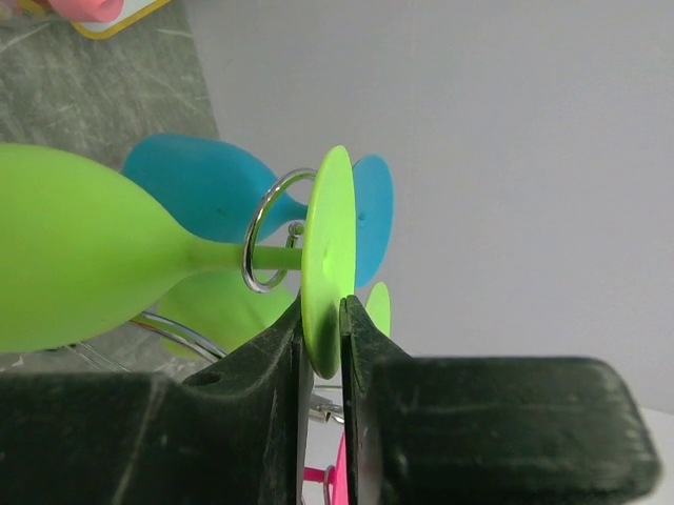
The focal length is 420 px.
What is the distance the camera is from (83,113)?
1.367ft

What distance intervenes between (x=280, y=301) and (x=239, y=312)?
0.106 ft

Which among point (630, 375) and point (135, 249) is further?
point (630, 375)

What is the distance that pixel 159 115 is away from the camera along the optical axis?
514 mm

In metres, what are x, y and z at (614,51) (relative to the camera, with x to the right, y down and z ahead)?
(0.265, -0.195, 0.402)

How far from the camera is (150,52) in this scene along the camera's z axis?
48.2cm

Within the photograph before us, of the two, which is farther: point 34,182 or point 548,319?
point 548,319

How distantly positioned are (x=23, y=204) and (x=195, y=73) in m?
0.491

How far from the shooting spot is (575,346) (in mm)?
637

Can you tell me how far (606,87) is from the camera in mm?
422

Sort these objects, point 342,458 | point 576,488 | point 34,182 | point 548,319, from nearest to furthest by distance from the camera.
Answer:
point 576,488, point 34,182, point 342,458, point 548,319

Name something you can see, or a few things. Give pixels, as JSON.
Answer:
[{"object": "lime green wine glass", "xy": [74, 264]}, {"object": "silver wine glass rack", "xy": [250, 248]}]

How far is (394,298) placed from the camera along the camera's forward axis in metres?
0.720

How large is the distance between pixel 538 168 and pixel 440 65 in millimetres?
169

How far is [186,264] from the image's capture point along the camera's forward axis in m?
0.155

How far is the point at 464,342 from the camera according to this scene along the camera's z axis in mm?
723

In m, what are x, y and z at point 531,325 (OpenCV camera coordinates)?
(0.291, 0.119, 0.644)

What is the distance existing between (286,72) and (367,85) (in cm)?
10.9
